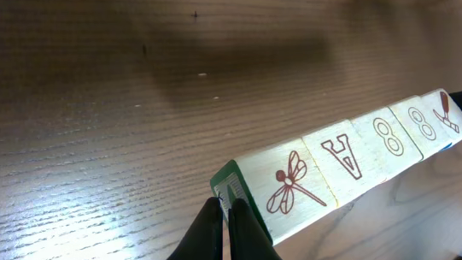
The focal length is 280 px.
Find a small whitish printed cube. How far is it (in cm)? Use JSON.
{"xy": [379, 127], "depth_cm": 12.6}
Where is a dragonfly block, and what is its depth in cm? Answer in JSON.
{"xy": [272, 177], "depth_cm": 9.7}
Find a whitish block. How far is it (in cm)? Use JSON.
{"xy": [459, 127], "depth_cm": 14.6}
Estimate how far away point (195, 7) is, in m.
0.17
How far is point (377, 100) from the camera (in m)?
0.28
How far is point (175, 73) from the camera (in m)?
0.16
